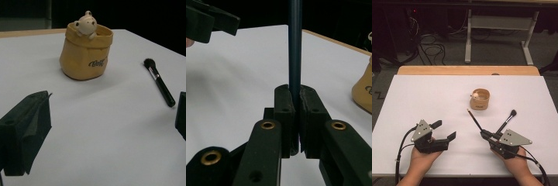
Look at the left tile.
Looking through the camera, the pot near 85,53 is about 256 mm away.
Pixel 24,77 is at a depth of 267 mm.
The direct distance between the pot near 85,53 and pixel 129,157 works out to 159 mm.
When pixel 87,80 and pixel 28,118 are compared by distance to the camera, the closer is pixel 28,118.
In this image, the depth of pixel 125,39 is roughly 520 mm.
